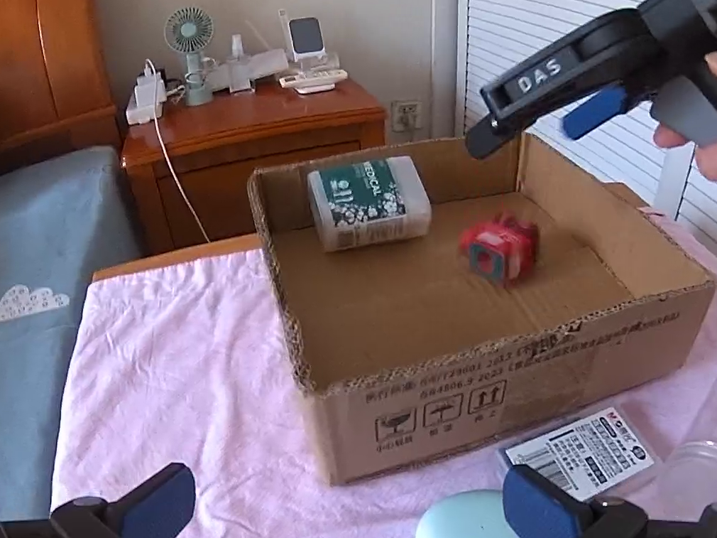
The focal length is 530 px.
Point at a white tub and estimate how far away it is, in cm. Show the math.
Position in the image: (368, 211)
Endpoints: (311, 212), (426, 192)
Apparent span = √((426 - 311)² + (212 - 192)²) = 117 px
Actual span ≈ 8.8 cm
Distance from the camera = focal length · actual span / apparent span = 530 · 8.8 / 117 = 39.9 cm
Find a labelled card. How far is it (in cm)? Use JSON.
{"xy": [580, 455], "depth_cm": 26.4}
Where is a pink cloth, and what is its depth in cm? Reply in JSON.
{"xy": [186, 366], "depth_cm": 34.5}
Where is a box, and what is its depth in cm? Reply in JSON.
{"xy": [505, 398], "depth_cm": 26.1}
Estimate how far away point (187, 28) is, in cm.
87.1
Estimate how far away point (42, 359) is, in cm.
48.5
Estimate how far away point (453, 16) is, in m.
1.130
